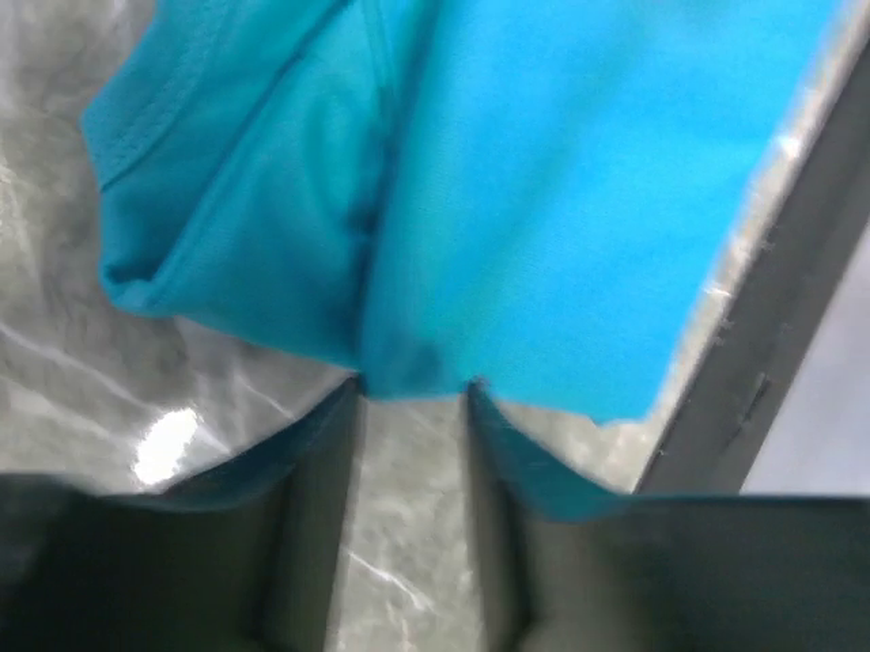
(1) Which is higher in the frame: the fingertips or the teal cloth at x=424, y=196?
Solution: the teal cloth at x=424, y=196
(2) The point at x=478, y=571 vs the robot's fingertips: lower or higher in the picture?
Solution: lower
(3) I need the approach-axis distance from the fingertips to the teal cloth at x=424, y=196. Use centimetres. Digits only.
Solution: 4.4
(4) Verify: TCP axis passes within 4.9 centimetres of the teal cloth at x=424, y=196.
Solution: yes
